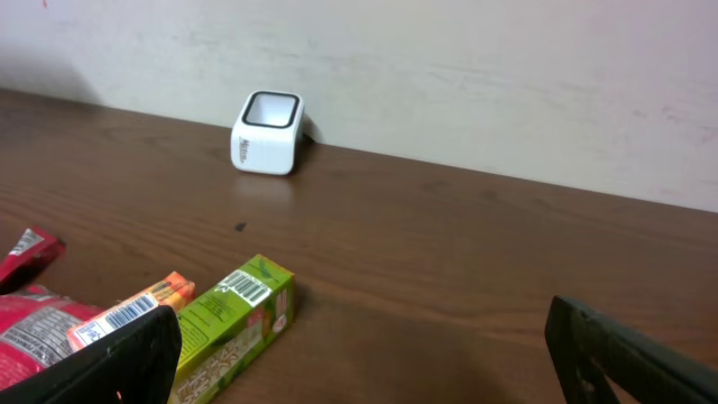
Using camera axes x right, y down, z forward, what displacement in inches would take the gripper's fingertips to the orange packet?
(-4.8, 1.0, 5.8)
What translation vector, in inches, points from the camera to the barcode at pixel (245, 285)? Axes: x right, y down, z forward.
(-3.0, 2.3, 9.8)
